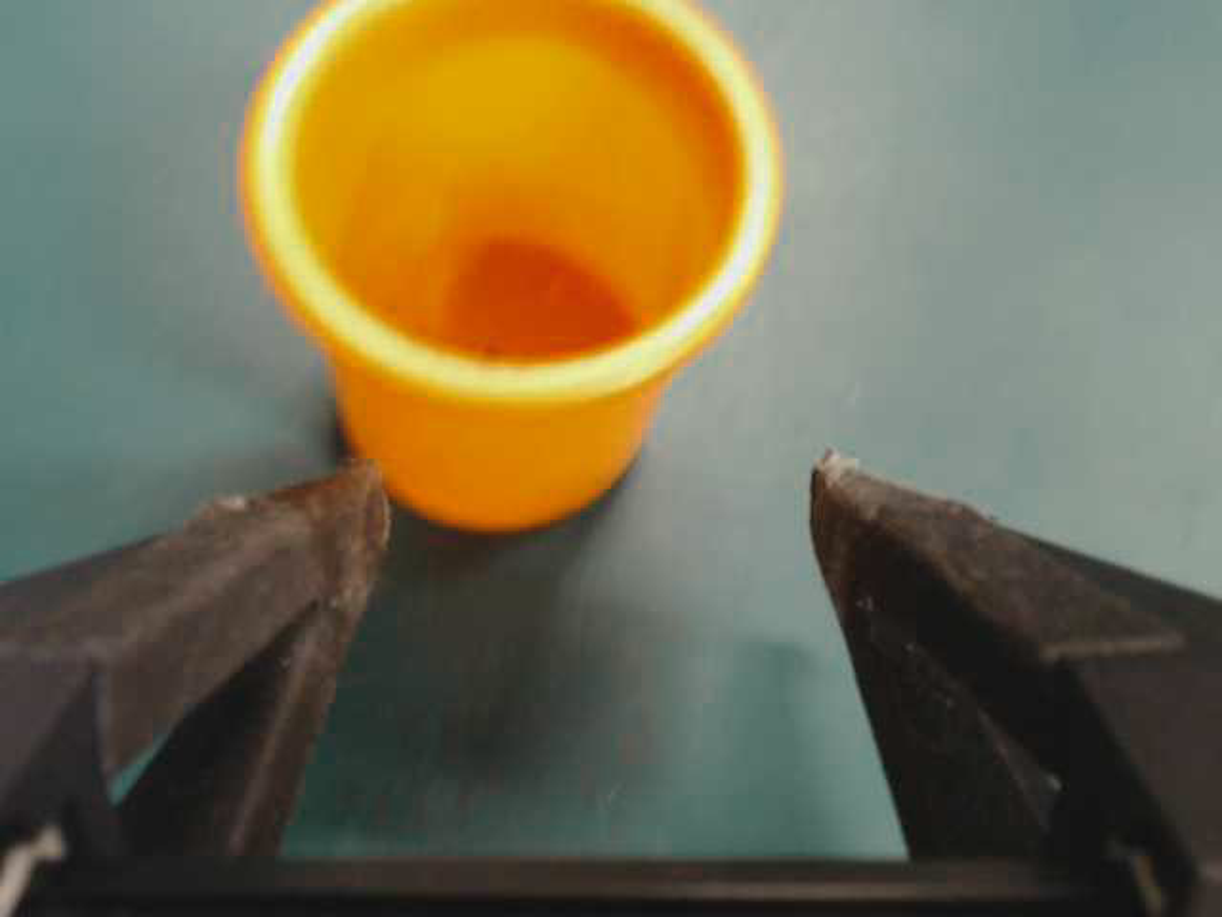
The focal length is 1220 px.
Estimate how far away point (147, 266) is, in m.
0.190
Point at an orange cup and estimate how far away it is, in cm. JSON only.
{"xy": [510, 201], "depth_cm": 17.7}
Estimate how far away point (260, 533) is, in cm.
12.8
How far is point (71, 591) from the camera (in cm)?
10.9
